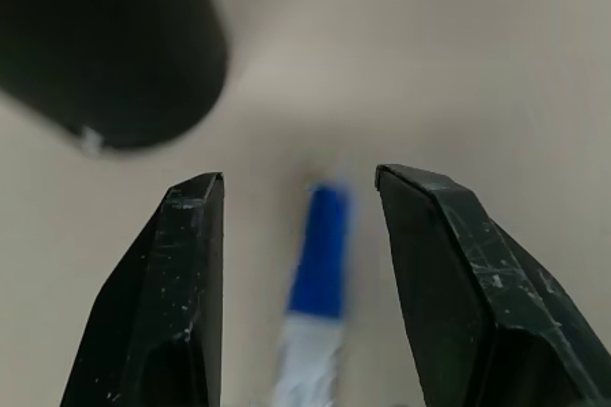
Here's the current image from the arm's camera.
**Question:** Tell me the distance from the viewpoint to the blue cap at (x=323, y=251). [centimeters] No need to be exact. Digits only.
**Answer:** 13

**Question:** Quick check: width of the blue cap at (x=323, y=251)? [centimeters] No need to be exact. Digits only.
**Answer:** 1

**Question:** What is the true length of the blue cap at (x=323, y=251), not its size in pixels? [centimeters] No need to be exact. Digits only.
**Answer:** 3

